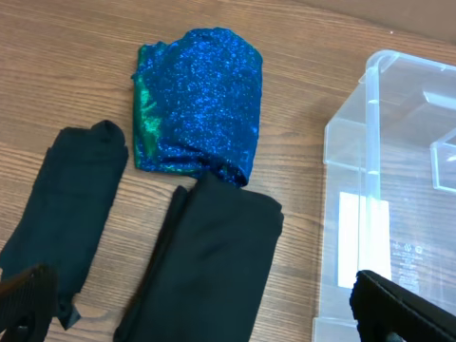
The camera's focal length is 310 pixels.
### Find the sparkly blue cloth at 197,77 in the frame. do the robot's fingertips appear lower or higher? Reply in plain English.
In the frame, the robot's fingertips appear lower than the sparkly blue cloth at 197,77.

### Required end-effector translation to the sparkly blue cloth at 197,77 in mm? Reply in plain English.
Along the gripper's own axes, the sparkly blue cloth at 197,77 is offset from the fingertips by 8 mm to the left, 10 mm up and 318 mm forward.

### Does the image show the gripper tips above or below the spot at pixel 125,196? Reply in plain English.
The gripper tips appear below the spot at pixel 125,196 in the image.

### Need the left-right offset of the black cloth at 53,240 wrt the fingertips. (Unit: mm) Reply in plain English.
For the fingers to line up with the black cloth at 53,240, the hand should shift 166 mm to the left.

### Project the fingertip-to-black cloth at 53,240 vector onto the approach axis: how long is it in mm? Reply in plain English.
Looking down the gripper's axis, the fingertips are behind the black cloth at 53,240 by 202 mm.

